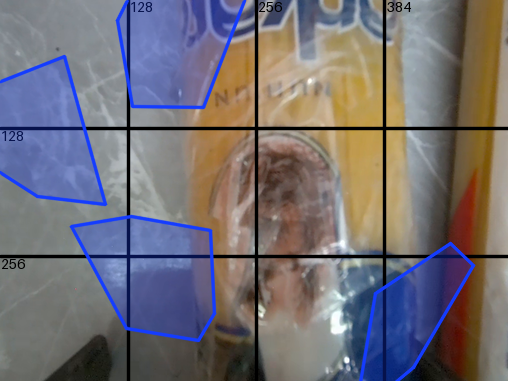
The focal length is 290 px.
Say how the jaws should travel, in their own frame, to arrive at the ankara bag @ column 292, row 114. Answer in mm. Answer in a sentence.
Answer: Your fingertips get to the ankara bag @ column 292, row 114 if you move the hand 10 mm to the right, 72 mm up and 4 mm forward.
